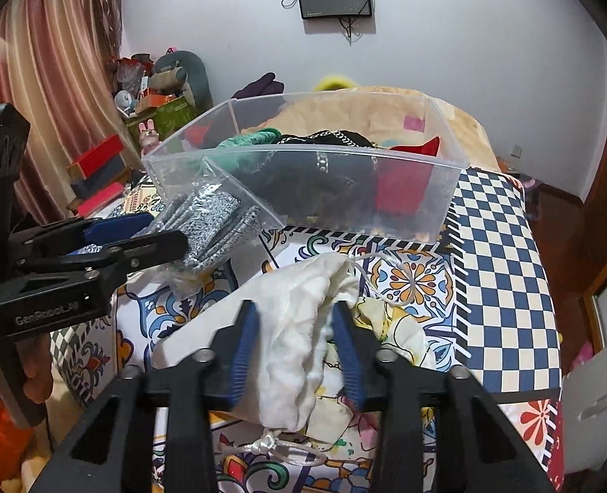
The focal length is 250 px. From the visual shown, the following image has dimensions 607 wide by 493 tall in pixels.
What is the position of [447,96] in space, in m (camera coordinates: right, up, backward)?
(0.884, 0.907, -1.140)

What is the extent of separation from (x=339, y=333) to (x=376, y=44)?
1589 millimetres

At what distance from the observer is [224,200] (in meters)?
0.156

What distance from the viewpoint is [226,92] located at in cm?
150.2

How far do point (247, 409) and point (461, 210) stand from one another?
22.6cm

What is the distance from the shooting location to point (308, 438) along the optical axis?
3.85 inches

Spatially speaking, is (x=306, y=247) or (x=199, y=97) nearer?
(x=306, y=247)

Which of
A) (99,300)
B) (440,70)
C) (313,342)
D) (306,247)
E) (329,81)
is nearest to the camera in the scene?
(99,300)

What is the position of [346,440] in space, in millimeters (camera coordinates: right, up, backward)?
(21, -89, -89)

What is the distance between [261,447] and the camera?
94 millimetres

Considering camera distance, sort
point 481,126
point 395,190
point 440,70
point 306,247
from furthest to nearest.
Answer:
point 440,70 → point 481,126 → point 306,247 → point 395,190

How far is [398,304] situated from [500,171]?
65.6 centimetres

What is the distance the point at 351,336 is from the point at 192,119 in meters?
1.843

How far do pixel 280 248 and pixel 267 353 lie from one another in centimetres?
10.4

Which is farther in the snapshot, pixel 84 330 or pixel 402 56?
pixel 402 56

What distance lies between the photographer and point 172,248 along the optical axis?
132 mm

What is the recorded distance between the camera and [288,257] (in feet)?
0.611

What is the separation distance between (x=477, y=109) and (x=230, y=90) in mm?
1670

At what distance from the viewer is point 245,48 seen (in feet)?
4.046

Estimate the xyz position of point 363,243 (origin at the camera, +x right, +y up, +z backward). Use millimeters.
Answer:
(45, 2, -186)

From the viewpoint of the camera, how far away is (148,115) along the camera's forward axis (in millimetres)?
1229

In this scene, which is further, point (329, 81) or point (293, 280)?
point (329, 81)

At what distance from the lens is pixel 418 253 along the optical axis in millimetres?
174
